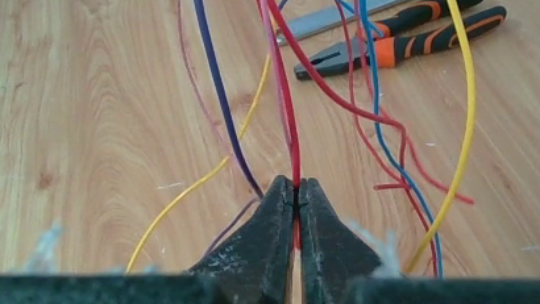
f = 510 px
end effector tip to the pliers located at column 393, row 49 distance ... 31.4 centimeters
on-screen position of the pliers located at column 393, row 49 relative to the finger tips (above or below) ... above
